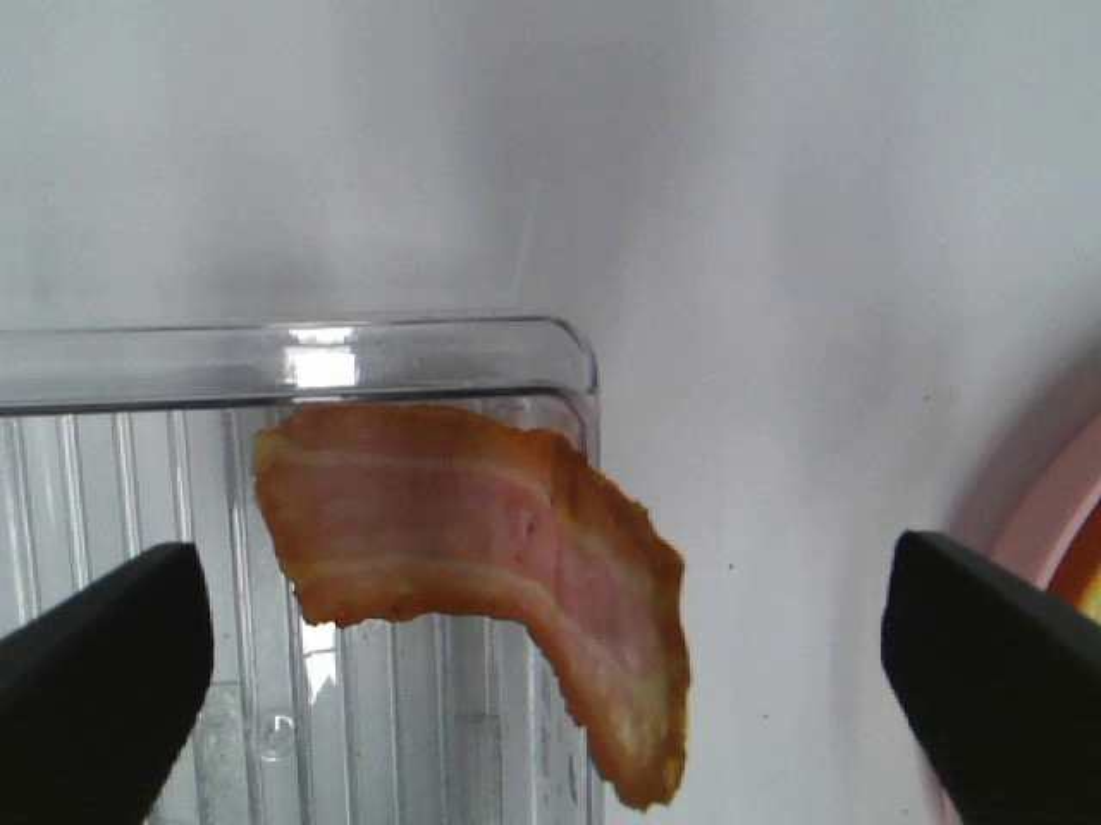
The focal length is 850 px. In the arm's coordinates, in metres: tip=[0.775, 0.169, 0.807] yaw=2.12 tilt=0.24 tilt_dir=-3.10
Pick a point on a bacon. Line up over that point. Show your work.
Bacon: at (482, 550)
Going straight down, the gripper lands at: (507, 481)
Offset right in the picture ≈ -0.005 m
Offset up in the picture ≈ -0.017 m
Picture right, in the arm's axes = (cos(yaw), sin(yaw)) = (cos(2.12), sin(2.12)) = (-0.522, 0.853)
Picture up, in the arm's axes = (-sin(yaw), cos(yaw)) = (-0.853, -0.522)
Move = offset right × picture right + offset up × picture up = -0.005 × (-0.522, 0.853) + (-0.017) × (-0.853, -0.522) = (0.017, 0.005) m
Target = tip + move = (0.775, 0.169) + (0.017, 0.005) = (0.792, 0.174) m
Length of the move = √(0.017² + 0.005²) = 0.018 m
Lined up already (within 0.02 m)? 0.018 < 0.02, so yes
